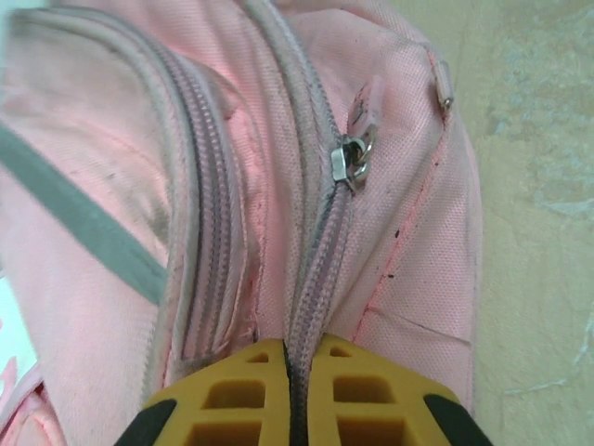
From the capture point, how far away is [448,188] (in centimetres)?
11.1

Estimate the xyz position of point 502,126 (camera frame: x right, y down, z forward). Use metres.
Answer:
(0.102, -0.047, 0.177)

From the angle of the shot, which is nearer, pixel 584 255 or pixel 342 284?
pixel 342 284

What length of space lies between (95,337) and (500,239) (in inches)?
6.64

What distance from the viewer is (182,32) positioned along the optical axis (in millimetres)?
127

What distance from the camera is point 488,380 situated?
0.144 metres

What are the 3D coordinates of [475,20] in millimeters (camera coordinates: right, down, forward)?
(104, -115, 205)

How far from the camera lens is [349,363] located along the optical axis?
0.075 m

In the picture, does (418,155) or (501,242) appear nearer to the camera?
(418,155)

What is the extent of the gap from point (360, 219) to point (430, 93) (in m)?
0.047

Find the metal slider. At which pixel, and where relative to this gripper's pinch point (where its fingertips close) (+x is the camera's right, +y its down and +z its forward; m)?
(348, 165), offset (0.012, -0.049, -0.003)

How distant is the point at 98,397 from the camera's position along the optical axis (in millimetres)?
122

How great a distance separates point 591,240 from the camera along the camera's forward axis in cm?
14.2

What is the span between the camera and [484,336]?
149mm

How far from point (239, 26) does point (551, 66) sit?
0.505 feet

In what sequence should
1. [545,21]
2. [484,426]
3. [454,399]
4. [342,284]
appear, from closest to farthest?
[454,399]
[342,284]
[484,426]
[545,21]

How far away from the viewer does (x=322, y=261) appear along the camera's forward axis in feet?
0.277

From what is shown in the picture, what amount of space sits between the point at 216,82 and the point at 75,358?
11.0 cm
